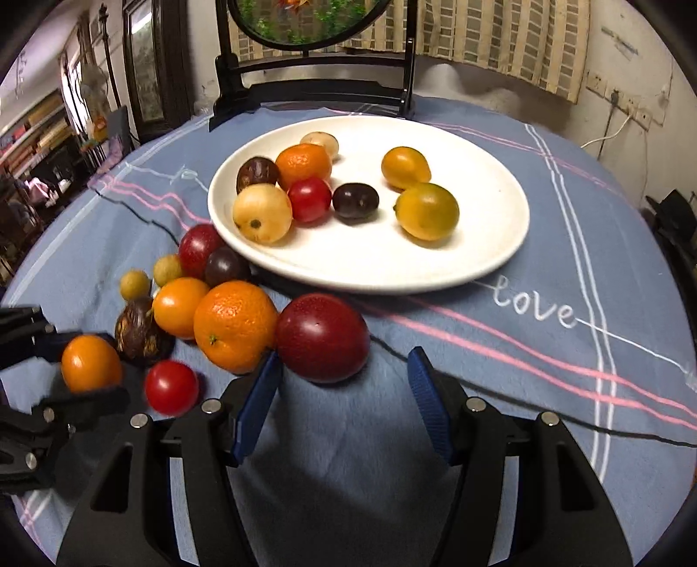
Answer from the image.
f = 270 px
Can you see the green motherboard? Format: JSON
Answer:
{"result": false}
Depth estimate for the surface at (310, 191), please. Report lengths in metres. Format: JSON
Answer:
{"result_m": 0.169}
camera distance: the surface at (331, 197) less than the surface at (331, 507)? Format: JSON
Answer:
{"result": false}
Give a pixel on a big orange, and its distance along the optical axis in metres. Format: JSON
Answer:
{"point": [235, 333], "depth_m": 0.108}
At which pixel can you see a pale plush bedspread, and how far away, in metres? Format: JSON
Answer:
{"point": null, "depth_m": null}
